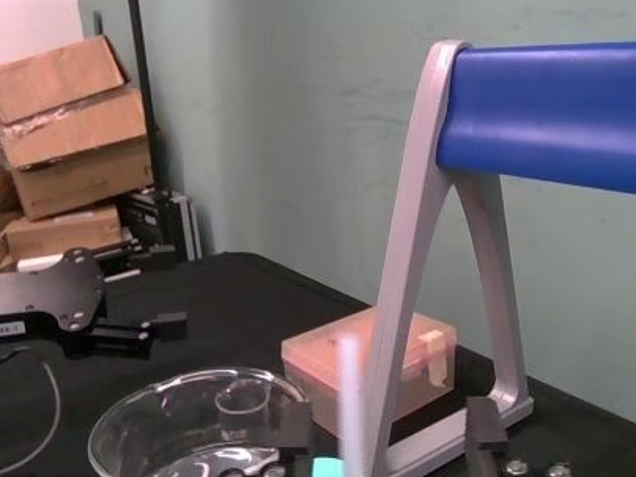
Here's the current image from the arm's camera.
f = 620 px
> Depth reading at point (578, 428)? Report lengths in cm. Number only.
43.8
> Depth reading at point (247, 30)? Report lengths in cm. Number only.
132.0
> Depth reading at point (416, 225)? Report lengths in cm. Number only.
35.7
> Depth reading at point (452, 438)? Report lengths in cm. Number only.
41.7
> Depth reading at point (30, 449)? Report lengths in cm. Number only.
47.6
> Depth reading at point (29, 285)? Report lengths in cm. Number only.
42.2
